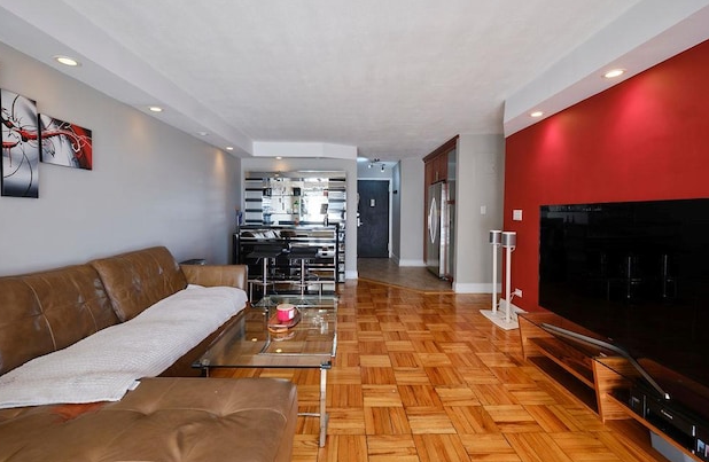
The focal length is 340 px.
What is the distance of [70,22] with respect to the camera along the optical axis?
1.90 metres

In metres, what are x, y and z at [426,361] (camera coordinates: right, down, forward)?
(0.59, 1.07, 2.83)

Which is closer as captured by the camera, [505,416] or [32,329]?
[32,329]

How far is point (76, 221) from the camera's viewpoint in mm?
2412

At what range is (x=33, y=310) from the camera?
1732 millimetres

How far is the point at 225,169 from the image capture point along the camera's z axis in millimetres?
5384

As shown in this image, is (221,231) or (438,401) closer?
(438,401)

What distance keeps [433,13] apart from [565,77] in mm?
1228

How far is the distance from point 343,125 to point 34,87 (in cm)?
314

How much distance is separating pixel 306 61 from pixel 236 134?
2.57 meters

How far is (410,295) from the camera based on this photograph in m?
5.10

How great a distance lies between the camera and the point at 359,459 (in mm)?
1691

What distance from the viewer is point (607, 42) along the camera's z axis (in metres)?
2.09

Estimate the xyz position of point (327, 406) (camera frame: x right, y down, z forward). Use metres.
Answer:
(-0.17, 1.10, 2.15)

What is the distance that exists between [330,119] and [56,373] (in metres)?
3.60

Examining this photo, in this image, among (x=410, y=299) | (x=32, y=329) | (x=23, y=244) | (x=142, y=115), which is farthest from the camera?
(x=410, y=299)

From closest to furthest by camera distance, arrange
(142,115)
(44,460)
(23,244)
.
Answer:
1. (44,460)
2. (23,244)
3. (142,115)

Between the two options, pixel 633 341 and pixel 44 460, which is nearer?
pixel 44 460

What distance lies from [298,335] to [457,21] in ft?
7.24

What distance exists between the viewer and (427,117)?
413 cm

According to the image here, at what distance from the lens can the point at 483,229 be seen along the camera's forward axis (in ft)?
16.7

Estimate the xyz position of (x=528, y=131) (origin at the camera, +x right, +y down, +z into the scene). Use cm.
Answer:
(186, -107, 367)

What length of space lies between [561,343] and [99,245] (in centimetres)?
356
